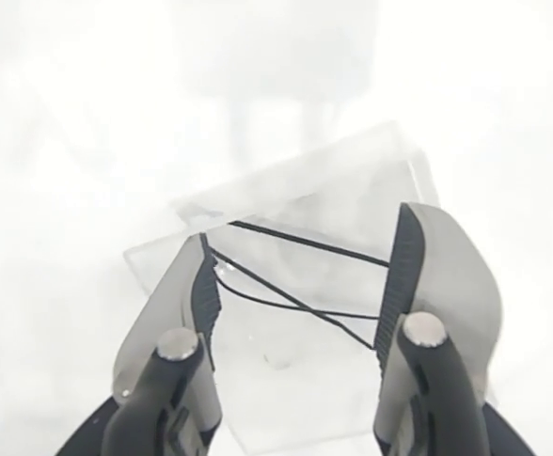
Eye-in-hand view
- Tell me which of the surface at (x=425, y=86) and the surface at (x=303, y=399) sits nearer to the lens.
(1) the surface at (x=303, y=399) (2) the surface at (x=425, y=86)
- 2
- Tell me which of the surface at (x=507, y=122) and the surface at (x=79, y=126) sits nearer to the lens.
(1) the surface at (x=507, y=122) (2) the surface at (x=79, y=126)
- 1
- Tell me which of the surface at (x=483, y=45) and the surface at (x=227, y=102) sits nearer to the lens.
(1) the surface at (x=227, y=102) (2) the surface at (x=483, y=45)
- 2
- Camera distance of the surface at (x=243, y=91)?
(1) 50 mm (2) 147 mm (3) 86 mm
- 2
- From the surface at (x=243, y=91), how far is the surface at (x=483, y=45)?
(1) 39 mm (2) 158 mm (3) 79 mm
- 3
- Taking depth into account, what's the distance between the surface at (x=79, y=126) and the surface at (x=425, y=86)?
(1) 70 mm (2) 126 mm
- 2
- Please give distance of the surface at (x=303, y=399) from the surface at (x=227, y=102).
(1) 138 mm (2) 264 mm (3) 72 mm
- 1
